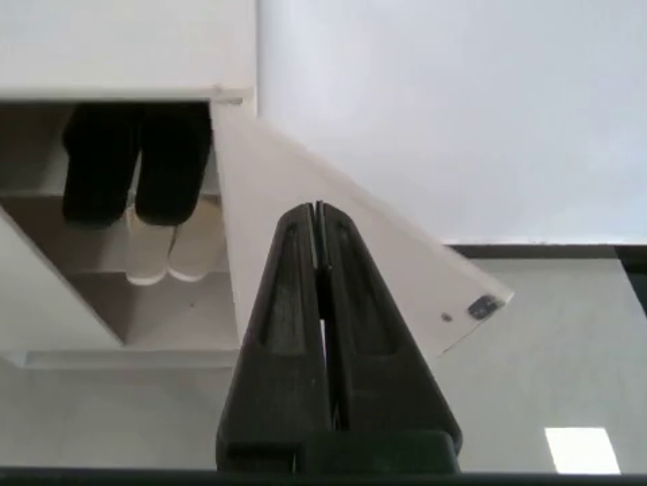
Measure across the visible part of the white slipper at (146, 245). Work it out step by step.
True size: about 7.5 cm
Edges: (127, 245), (170, 245)
Apparent size = 170 - 127 = 43 px
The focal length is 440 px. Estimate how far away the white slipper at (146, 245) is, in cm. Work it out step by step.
Distance = focal length * true size / apparent size = 440 * 7.5 / 43 = 76.7 cm
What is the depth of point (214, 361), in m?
1.08
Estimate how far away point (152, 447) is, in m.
1.01
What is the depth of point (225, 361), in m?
1.07
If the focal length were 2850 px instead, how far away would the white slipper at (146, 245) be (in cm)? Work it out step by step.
Distance = focal length * true size / apparent size = 2850 * 7.5 / 43 = 497.1 cm
